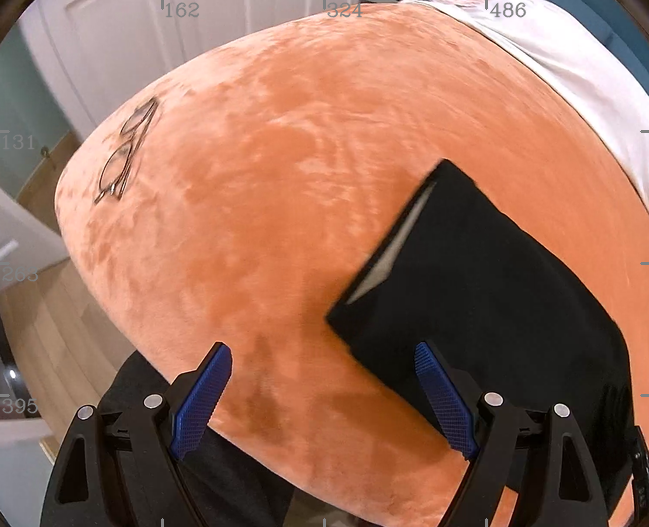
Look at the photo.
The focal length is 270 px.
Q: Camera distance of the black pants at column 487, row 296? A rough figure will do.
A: about 5 in
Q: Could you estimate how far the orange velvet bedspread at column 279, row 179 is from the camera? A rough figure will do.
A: about 8 in
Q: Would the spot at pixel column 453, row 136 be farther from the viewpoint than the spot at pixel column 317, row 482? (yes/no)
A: yes
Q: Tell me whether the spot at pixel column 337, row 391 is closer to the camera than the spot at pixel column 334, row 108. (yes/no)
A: yes
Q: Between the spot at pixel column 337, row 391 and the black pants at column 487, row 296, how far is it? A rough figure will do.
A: about 4 in
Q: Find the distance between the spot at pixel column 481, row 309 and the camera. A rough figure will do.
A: about 5 in
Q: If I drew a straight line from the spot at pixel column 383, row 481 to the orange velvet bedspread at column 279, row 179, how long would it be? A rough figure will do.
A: about 9 in
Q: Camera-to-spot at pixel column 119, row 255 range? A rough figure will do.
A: about 6 in
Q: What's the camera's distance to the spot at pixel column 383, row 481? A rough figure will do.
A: about 5 in
